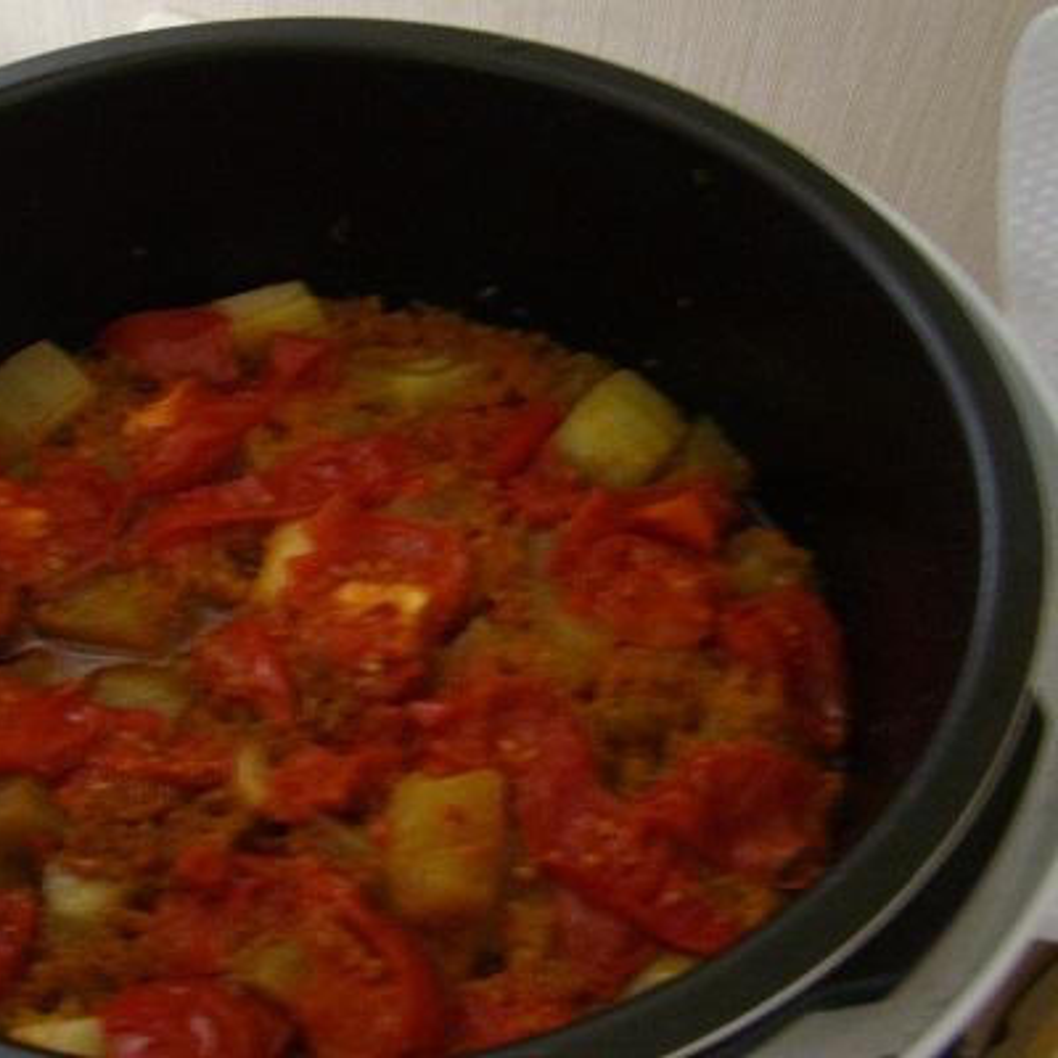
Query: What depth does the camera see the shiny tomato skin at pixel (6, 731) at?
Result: around 421 millimetres
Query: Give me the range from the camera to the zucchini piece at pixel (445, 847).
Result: around 396 millimetres
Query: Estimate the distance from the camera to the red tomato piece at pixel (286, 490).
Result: around 456 millimetres
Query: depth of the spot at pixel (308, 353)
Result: around 477 millimetres
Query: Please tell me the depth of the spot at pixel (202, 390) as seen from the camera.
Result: around 475 millimetres
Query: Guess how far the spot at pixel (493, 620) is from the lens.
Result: around 435 millimetres
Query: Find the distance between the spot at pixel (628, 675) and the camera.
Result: around 424 millimetres
